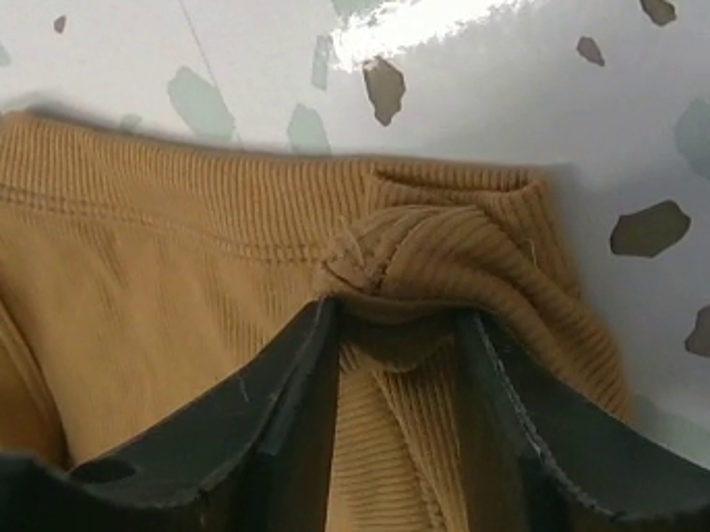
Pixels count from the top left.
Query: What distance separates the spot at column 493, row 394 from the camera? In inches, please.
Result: Approx. 3.9 in.
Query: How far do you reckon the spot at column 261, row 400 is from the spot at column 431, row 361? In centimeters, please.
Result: Approx. 5.7 cm.
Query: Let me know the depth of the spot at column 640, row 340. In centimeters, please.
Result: Approx. 13.8 cm.
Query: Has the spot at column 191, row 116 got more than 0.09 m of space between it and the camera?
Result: Yes.
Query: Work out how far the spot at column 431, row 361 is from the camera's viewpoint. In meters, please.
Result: Approx. 0.149 m.
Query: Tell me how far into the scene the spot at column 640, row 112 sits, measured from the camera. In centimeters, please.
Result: Approx. 12.2 cm.
